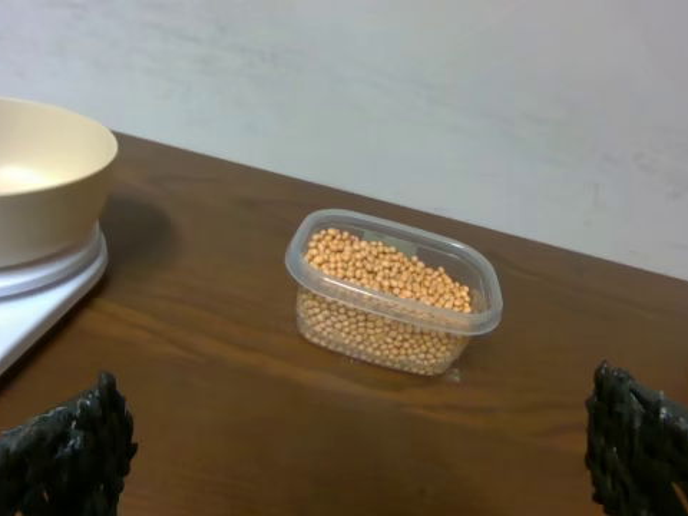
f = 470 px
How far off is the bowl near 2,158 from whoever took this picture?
Around 0.36 m
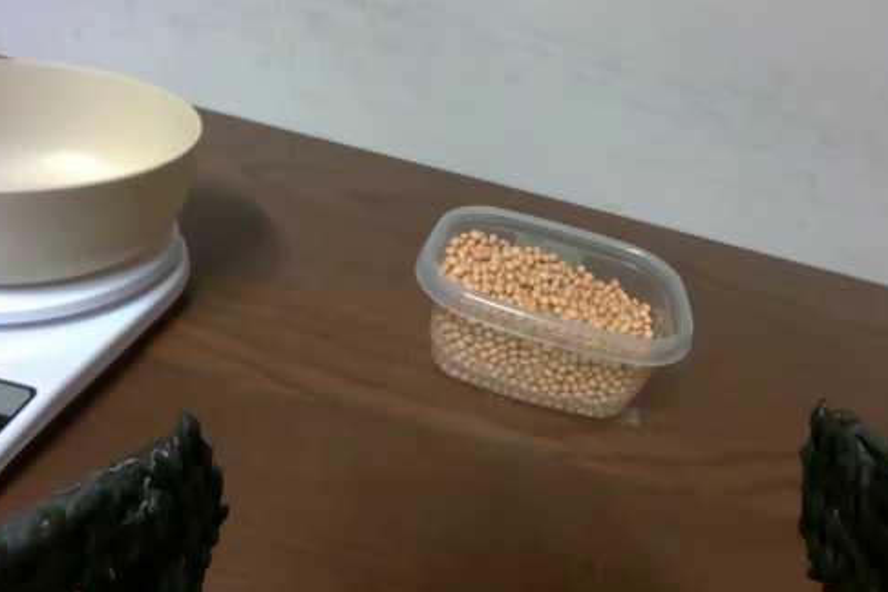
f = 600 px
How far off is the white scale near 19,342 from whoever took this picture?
Around 0.28 m
